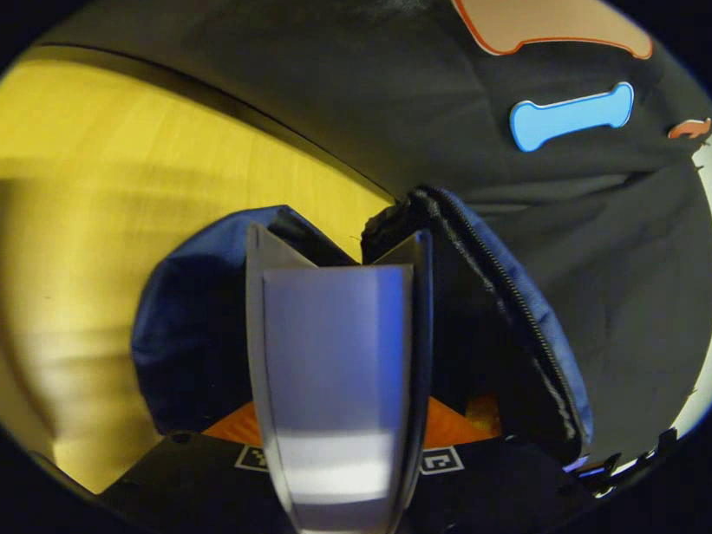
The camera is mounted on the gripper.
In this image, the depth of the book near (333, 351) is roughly 6.6 cm.
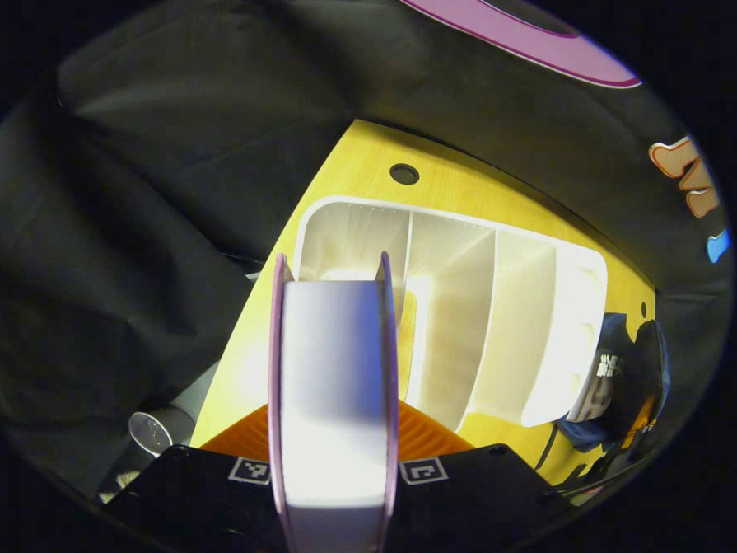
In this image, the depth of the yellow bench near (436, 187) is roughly 42.3 cm.
